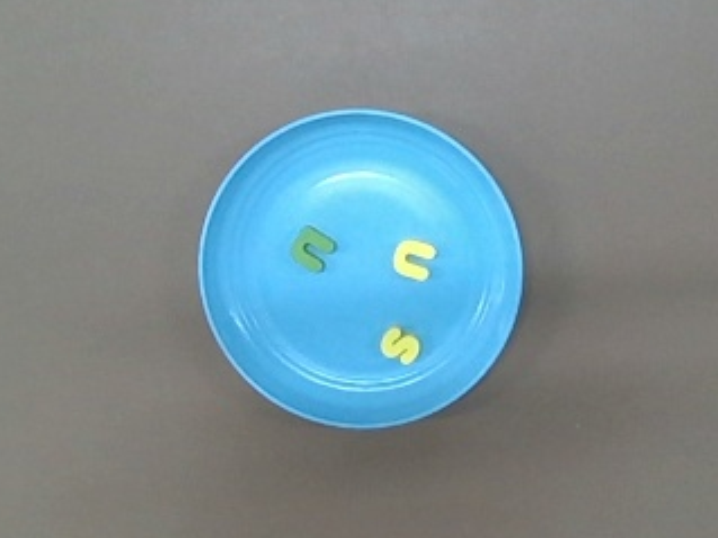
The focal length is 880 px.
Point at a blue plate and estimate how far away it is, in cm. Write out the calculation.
Pixel: (359, 237)
Opposite edges: (199, 269), (521, 269)
Size in the image = 521 - 199 = 322 px
Actual size ≈ 19.6 cm
Depth = focal length * actual size / size in the image = 880 * 19.6 / 322 = 53.6 cm
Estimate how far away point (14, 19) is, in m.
0.541
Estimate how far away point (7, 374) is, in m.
0.578
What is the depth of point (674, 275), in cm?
54.8
